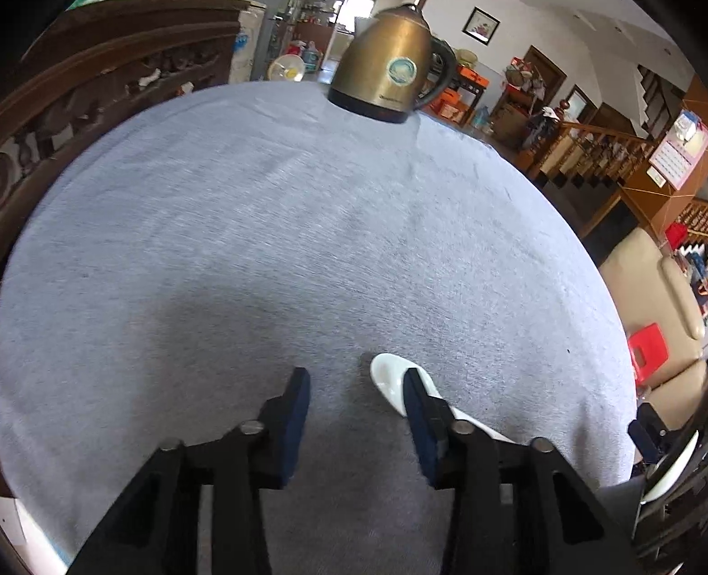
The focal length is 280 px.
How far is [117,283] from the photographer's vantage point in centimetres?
12.4

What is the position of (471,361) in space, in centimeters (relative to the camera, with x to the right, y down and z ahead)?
(8.0, 4.9, 17.1)

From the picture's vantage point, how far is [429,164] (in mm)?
342

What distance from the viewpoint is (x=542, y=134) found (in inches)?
84.60

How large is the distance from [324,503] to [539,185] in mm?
3351

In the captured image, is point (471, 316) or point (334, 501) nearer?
point (334, 501)

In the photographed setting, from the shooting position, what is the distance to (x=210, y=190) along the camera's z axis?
19.0 centimetres

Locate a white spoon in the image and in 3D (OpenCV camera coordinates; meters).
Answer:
(392, 379), at (0.020, 0.048, 0.139)

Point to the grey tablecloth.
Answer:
(286, 230)

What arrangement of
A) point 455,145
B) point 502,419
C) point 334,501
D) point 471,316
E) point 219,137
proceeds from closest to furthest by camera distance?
point 334,501
point 502,419
point 471,316
point 219,137
point 455,145

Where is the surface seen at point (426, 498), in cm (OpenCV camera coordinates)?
(3.8, 10.9, 11.0)

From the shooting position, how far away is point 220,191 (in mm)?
193

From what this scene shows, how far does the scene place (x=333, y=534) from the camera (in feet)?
0.292

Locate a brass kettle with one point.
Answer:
[390, 63]

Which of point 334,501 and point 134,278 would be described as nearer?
point 334,501

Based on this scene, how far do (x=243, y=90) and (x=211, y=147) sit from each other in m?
0.240

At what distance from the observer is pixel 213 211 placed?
178mm

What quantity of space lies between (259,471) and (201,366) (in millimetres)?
77

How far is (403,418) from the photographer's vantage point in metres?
0.135

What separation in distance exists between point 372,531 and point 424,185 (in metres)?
0.316
